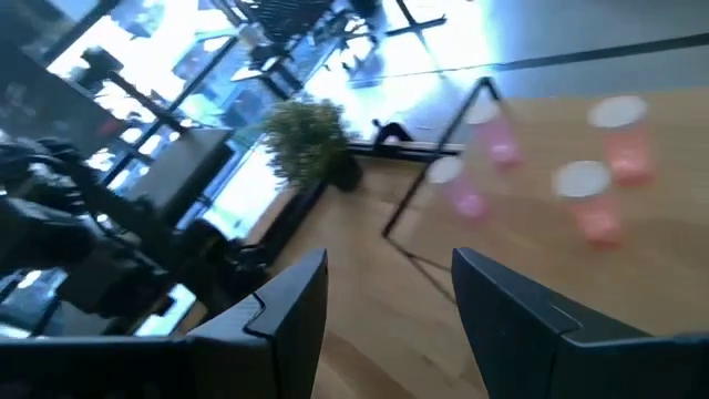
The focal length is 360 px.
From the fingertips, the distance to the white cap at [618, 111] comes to 0.199m.
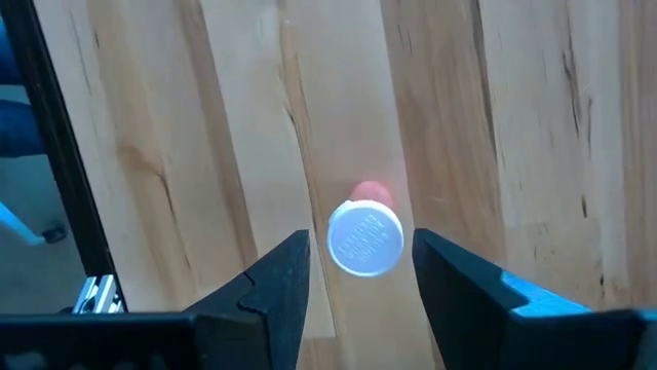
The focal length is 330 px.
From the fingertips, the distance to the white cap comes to 0.004m.
